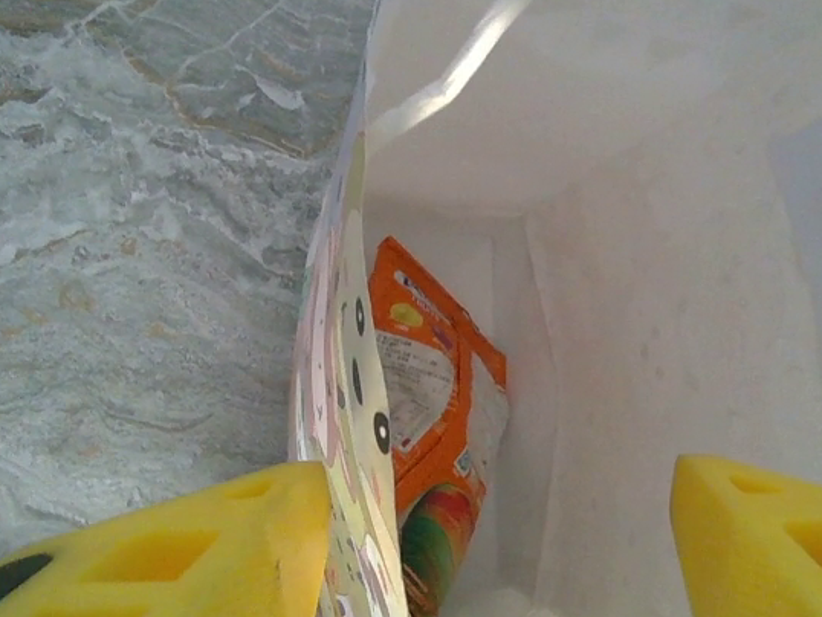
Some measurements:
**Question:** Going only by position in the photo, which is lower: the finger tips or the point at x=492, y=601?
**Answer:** The point at x=492, y=601 is lower in the photo.

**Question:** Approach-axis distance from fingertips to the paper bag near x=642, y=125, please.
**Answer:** Counting only the direction the gripper points, the paper bag is ahead of the jaw tips by 177 millimetres.

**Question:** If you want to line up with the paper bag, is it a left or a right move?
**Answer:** With respect to the fingers, the paper bag is located on the right.

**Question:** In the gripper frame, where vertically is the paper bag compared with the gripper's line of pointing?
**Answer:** In the wrist camera image, the vertical offset of the paper bag from the gripper's pointing line is 18 millimetres up.

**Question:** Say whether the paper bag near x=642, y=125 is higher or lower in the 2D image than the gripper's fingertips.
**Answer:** The paper bag near x=642, y=125 is higher in the 2D image.

